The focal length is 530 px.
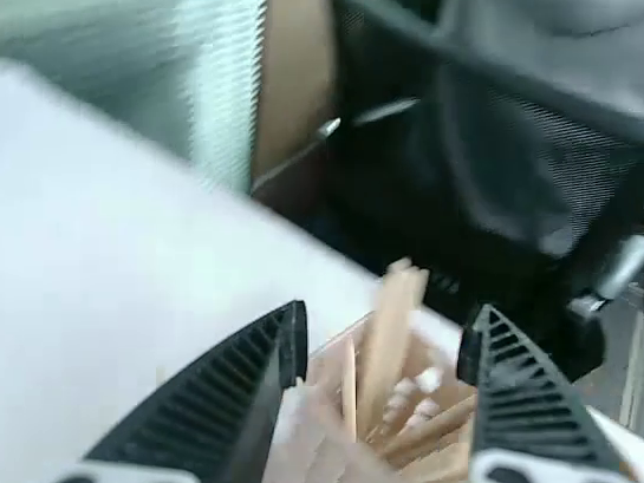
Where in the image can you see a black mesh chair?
[515, 152]

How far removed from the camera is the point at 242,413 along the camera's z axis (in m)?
0.095

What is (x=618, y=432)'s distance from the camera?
17.60 inches

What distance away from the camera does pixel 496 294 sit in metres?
0.798

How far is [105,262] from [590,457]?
1.427 feet

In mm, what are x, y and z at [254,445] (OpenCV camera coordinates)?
(-13, 38, 101)

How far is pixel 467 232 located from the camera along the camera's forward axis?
774 mm

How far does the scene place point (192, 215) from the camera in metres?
0.521

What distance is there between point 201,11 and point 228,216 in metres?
0.583

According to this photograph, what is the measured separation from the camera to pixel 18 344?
385mm

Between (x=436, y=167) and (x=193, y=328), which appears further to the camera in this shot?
(x=436, y=167)

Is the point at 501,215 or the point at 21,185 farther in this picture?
the point at 501,215

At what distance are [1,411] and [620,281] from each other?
78.8 centimetres

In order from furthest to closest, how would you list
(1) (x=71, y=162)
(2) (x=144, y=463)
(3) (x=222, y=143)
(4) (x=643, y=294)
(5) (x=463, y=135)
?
(4) (x=643, y=294) → (3) (x=222, y=143) → (5) (x=463, y=135) → (1) (x=71, y=162) → (2) (x=144, y=463)

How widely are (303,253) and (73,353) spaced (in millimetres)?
216

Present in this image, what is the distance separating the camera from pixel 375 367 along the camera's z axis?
0.908ft

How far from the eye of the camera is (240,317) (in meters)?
0.446

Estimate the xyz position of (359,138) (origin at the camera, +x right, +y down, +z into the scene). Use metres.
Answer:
(0.060, -0.163, 0.838)
